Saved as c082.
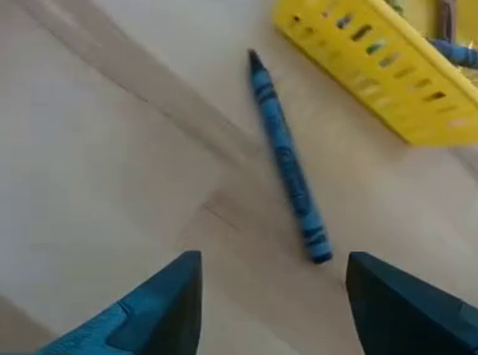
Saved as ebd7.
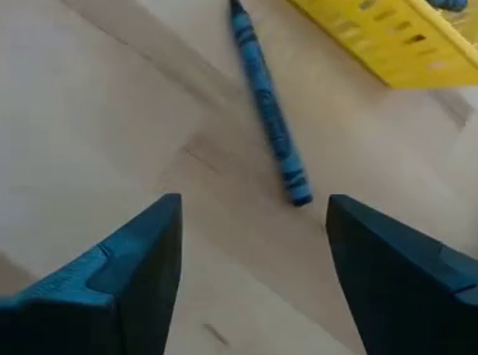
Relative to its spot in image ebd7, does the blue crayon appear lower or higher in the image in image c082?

lower

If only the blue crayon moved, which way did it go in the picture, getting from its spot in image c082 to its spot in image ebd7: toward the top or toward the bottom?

toward the top

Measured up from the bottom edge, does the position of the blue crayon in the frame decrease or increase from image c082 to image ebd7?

increase

